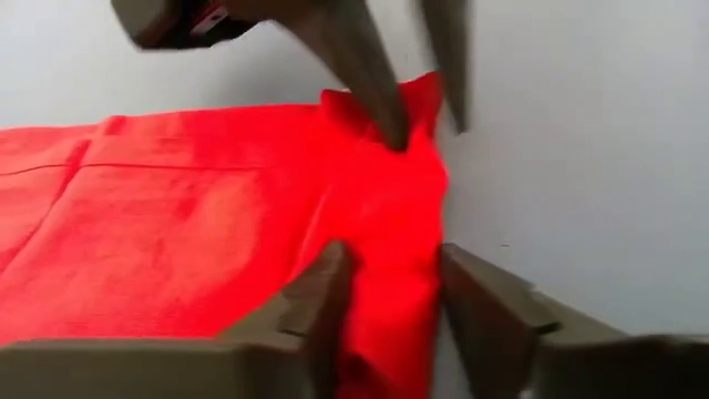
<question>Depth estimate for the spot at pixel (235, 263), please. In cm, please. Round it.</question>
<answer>roughly 13 centimetres</answer>
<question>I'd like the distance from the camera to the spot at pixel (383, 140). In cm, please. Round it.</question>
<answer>roughly 14 centimetres</answer>
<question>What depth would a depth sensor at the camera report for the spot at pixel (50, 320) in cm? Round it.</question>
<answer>roughly 12 centimetres</answer>
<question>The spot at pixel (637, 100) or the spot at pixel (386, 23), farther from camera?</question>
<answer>the spot at pixel (386, 23)</answer>
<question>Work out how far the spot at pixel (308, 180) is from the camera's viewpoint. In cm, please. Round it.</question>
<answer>roughly 14 centimetres</answer>
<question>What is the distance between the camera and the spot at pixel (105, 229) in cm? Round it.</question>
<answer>roughly 14 centimetres</answer>
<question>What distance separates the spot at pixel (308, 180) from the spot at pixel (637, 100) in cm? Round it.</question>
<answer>roughly 13 centimetres</answer>
